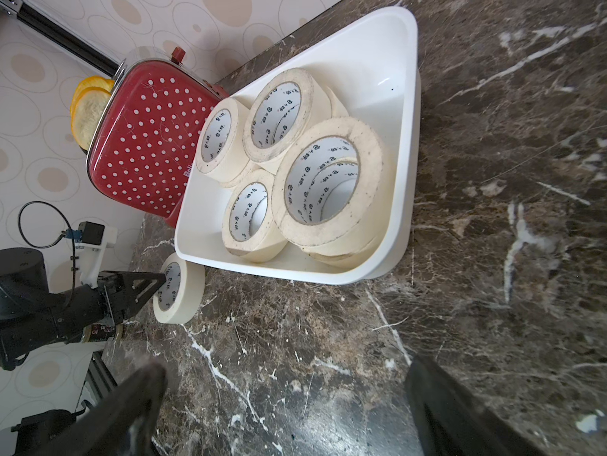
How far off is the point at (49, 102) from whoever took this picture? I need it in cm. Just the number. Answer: 60.2
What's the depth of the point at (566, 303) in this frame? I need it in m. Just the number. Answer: 0.176
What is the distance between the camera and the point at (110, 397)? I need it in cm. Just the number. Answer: 6.9
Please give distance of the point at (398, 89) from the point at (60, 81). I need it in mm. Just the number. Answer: 829
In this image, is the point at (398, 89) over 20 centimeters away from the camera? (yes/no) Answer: Yes.
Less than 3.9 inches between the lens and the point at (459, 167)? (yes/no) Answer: No.
